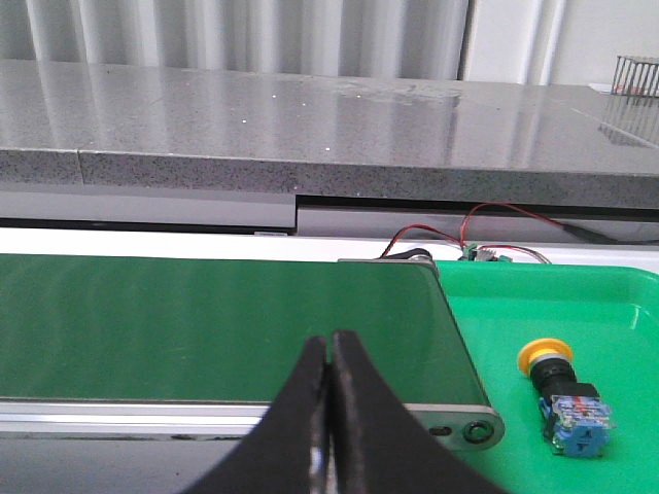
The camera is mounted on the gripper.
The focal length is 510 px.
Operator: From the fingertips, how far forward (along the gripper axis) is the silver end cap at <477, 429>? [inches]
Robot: 4.4
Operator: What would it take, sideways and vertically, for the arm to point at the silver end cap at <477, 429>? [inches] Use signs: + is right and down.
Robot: 2.9, 4.5
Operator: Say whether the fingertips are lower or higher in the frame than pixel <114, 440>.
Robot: higher
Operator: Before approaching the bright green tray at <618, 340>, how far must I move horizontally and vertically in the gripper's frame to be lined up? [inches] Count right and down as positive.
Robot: 9.4, 6.4
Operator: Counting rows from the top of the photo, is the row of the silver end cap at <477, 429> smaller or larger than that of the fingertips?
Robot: larger
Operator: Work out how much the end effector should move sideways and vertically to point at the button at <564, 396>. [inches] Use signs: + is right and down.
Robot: 5.8, 5.4
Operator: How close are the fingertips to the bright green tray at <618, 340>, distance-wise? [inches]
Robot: 15.7
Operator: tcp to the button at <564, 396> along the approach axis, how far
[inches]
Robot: 6.7
